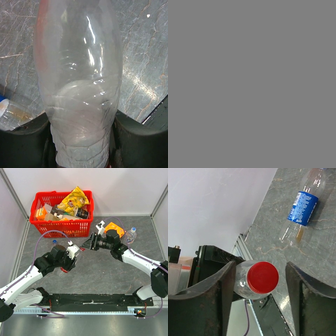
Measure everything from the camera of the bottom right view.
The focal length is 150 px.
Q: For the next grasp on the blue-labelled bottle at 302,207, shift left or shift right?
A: For the blue-labelled bottle at 302,207, it's right.
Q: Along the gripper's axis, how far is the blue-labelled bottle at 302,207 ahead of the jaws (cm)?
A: 22.1 cm along the approach axis.
